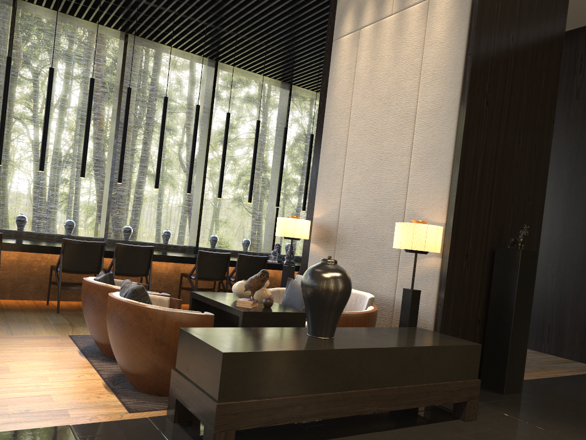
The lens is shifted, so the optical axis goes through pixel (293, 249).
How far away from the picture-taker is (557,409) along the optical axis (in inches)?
155

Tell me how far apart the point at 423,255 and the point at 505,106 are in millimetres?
1470

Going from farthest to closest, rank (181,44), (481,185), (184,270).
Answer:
1. (181,44)
2. (184,270)
3. (481,185)

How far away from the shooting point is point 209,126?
855 centimetres

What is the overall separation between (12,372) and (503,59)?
4.50m

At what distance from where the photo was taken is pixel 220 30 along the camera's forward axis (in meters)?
7.21

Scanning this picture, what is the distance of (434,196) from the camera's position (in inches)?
171

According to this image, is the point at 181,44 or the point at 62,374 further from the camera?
the point at 181,44

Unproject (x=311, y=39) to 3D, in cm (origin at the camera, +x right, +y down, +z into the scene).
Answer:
(26, -303, 730)

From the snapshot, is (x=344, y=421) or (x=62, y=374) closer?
(x=344, y=421)

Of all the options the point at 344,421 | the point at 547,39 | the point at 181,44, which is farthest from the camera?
the point at 181,44

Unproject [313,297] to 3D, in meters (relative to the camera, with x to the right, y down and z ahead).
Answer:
(0.12, 0.28, 2.96)

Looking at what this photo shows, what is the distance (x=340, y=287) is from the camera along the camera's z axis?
2.94 metres

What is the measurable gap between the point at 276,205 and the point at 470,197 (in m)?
4.19

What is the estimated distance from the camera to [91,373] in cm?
354

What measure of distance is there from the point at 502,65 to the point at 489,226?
4.48ft

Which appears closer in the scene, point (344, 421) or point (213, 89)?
point (344, 421)

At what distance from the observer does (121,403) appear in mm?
3031

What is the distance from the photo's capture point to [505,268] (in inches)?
168

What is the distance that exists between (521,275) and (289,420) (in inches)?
101

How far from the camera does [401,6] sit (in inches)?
192

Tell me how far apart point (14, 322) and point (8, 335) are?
1.85ft

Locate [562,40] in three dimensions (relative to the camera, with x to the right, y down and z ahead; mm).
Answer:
(2525, -1964, 4751)
